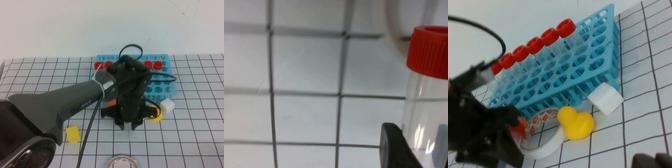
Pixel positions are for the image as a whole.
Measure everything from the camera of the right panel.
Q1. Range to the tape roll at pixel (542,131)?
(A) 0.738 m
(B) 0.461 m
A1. (B) 0.461 m

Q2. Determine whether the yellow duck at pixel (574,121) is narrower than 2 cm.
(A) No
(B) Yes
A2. (A) No

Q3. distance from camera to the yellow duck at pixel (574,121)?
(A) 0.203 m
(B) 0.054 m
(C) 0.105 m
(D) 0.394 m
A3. (D) 0.394 m

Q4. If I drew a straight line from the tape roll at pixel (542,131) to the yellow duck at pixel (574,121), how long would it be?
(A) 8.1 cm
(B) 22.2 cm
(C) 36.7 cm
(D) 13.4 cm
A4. (A) 8.1 cm

